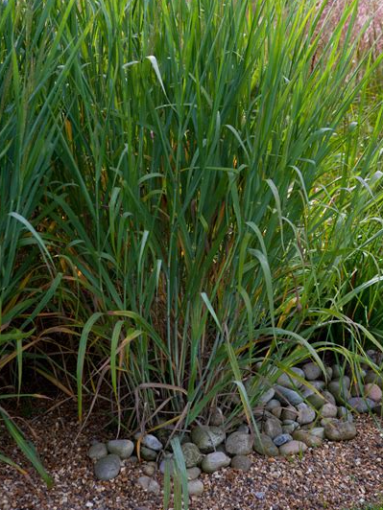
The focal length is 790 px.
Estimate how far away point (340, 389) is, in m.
2.510
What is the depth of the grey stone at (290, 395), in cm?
243.0
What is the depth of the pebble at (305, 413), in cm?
234.8
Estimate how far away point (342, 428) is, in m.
2.311
